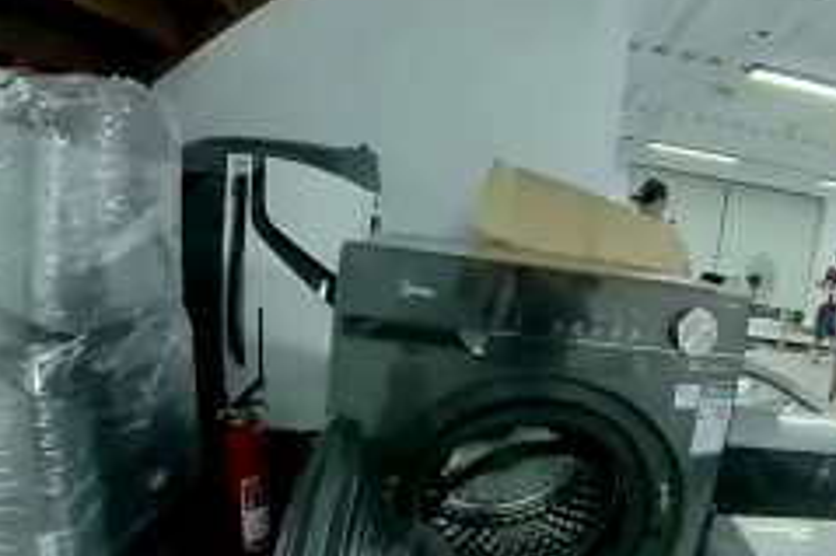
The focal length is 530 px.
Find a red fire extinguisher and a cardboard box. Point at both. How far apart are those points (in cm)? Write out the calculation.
Red fire extinguisher: at (243, 470), depth ~ 104.4 cm
Cardboard box: at (582, 218), depth ~ 132.6 cm
Difference in the image plane ~ 95.9 cm
Depth difference = 132.6 - 104.4 = 28.2 cm
Total distance = sqrt(difference in the image plane**2 + depth difference**2) = sqrt(95.9**2 + 28.2**2) = 100.0 cm
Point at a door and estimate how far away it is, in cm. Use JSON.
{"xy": [316, 529], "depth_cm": 32.2}
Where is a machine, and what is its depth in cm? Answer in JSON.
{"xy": [533, 382], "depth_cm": 69.0}
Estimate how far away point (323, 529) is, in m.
0.326
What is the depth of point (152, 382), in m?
0.869
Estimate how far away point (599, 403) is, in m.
0.708
